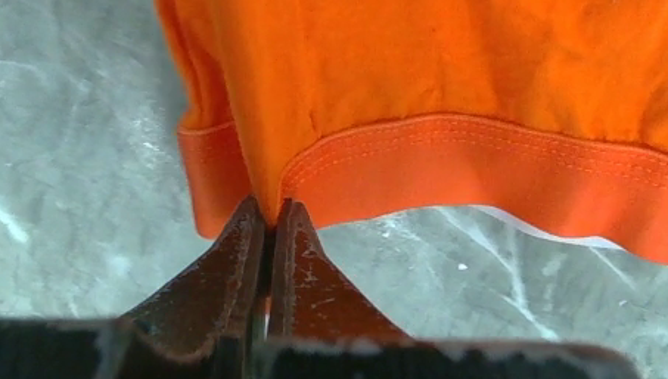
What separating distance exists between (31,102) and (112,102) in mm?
20

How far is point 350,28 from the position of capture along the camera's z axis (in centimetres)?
15.2

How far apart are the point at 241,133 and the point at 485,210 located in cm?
8.2

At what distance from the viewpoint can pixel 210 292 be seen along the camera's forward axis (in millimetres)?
90

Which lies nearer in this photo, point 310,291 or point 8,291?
point 310,291

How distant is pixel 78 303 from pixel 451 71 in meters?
0.124

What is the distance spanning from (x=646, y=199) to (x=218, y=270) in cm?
13.3

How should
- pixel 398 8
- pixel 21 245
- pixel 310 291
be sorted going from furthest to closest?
pixel 21 245 → pixel 398 8 → pixel 310 291

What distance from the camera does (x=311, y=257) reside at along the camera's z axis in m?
0.106

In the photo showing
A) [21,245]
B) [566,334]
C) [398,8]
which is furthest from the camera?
[566,334]

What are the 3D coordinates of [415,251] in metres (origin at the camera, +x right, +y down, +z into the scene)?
(0.024, 0.018, 0.192)

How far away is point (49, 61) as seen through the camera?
0.498ft

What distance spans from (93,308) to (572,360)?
0.176 metres

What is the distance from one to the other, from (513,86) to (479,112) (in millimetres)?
11

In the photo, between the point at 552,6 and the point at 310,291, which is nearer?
the point at 310,291

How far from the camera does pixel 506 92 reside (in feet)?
0.545

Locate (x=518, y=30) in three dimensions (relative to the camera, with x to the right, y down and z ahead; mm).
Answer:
(46, -40, 157)

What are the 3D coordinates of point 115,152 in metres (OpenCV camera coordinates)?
(-0.058, -0.010, 0.165)

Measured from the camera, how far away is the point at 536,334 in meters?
0.214

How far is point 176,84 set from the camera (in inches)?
6.25

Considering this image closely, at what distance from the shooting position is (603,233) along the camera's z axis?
0.615 feet

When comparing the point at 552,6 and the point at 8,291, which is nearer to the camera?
the point at 552,6

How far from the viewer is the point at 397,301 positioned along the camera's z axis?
0.656 feet
